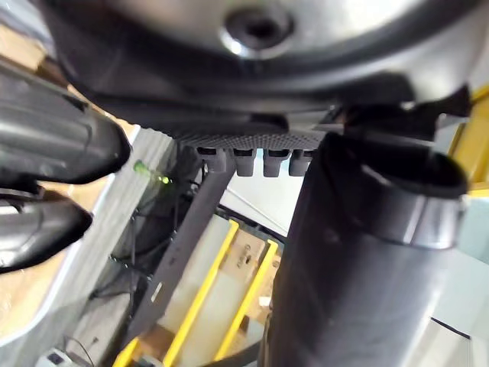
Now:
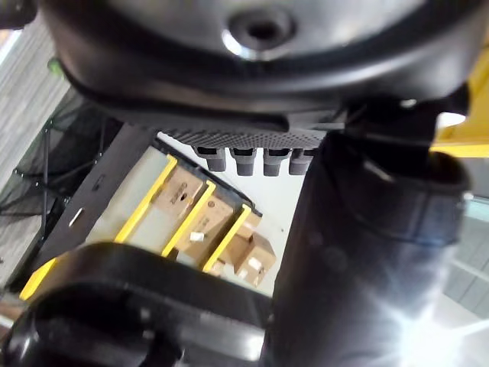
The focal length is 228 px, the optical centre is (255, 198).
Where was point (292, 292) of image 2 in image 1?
on the gripper
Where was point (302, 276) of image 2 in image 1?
on the gripper
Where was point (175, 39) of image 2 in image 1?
on the gripper
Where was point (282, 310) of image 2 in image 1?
on the gripper
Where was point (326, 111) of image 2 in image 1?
on the gripper
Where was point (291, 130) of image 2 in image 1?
on the gripper
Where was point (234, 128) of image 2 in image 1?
on the gripper
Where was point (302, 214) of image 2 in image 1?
on the gripper
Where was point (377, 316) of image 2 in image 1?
moved
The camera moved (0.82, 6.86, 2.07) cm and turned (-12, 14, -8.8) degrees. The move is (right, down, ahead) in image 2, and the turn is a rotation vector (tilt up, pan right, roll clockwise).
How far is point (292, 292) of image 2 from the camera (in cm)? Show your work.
Match in image 1: it moves with the camera, so can't triangulate
Depth by eye ≈ 6.8 cm
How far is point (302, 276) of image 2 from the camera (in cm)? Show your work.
Match in image 1: it moves with the camera, so can't triangulate
Depth by eye ≈ 6.3 cm
